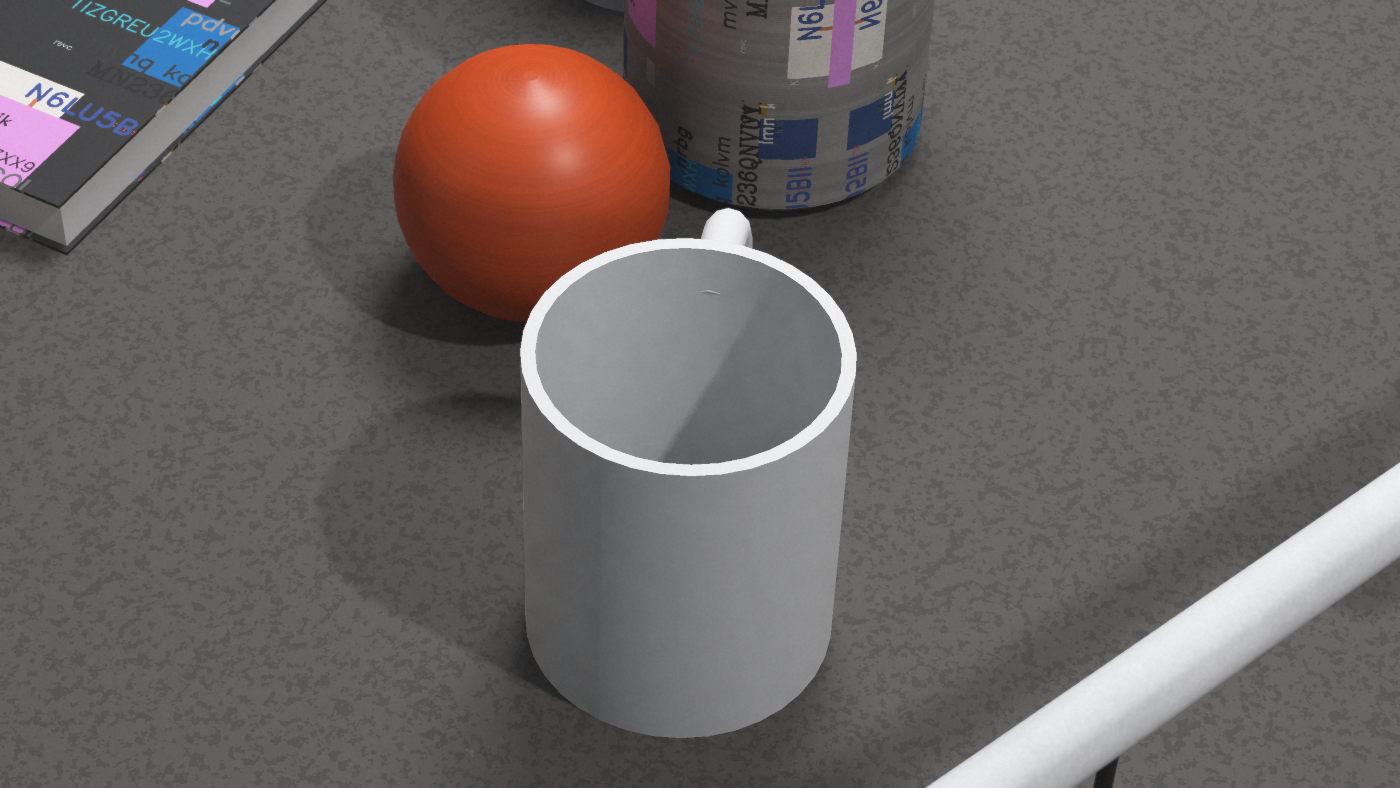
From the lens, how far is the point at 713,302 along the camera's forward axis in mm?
639

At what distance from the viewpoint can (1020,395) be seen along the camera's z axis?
0.718 metres

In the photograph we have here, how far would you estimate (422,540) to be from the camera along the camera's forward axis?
0.680 meters

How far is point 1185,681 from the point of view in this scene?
398mm

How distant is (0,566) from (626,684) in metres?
0.149

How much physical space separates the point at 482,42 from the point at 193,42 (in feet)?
0.260

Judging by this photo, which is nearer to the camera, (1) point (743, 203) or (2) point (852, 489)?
(2) point (852, 489)

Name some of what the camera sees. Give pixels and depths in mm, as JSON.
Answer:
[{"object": "ball", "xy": [526, 174], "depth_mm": 683}]

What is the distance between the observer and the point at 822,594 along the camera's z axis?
25.03 inches

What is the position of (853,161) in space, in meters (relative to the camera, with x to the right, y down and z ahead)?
(0.039, -0.059, 0.749)

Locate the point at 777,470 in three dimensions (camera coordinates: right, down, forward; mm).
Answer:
(15, 15, 589)

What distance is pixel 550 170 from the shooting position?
68.3 centimetres

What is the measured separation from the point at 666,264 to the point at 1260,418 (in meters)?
0.168

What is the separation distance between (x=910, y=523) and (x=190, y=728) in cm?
17.1

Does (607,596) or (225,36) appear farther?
(225,36)

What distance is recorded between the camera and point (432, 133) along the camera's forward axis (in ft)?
2.274

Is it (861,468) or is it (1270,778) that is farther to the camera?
(861,468)

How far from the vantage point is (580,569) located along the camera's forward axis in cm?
61.4
